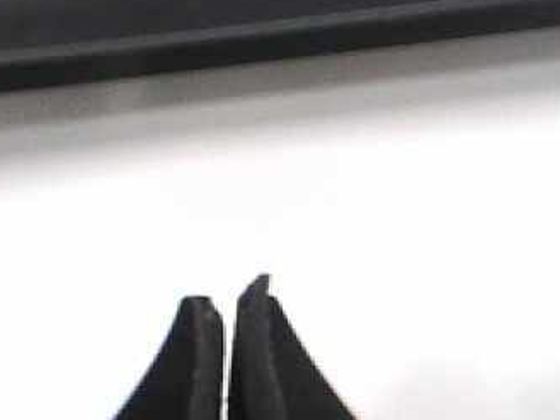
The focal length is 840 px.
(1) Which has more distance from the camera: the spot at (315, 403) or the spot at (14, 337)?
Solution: spot at (14, 337)
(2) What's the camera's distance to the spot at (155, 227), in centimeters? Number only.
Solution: 55.5
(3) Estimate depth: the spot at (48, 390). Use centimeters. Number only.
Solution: 56.6
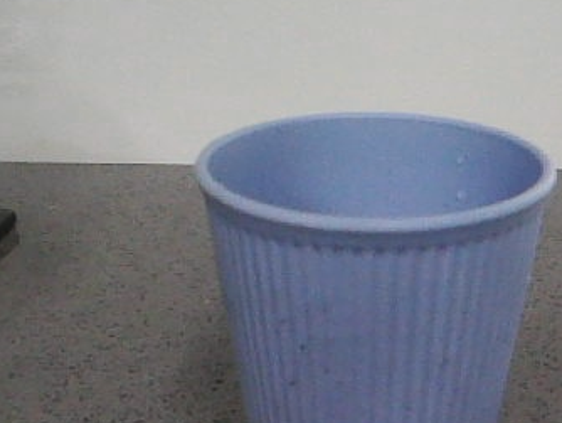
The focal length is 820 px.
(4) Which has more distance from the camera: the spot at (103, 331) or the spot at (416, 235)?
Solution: spot at (103, 331)
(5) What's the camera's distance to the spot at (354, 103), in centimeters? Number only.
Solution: 49.5
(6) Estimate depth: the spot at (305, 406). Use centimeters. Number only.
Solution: 17.6
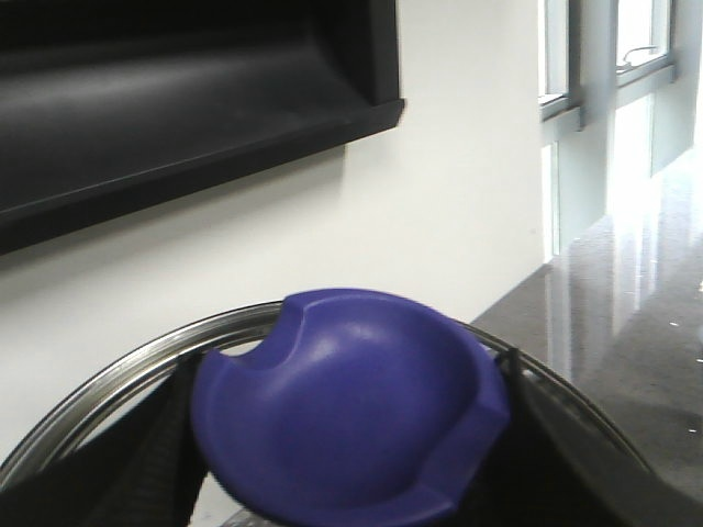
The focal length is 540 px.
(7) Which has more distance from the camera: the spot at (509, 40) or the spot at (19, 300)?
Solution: spot at (509, 40)
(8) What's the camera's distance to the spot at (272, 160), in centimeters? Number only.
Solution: 38.0
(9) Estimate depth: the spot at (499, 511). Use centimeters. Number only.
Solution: 10.2
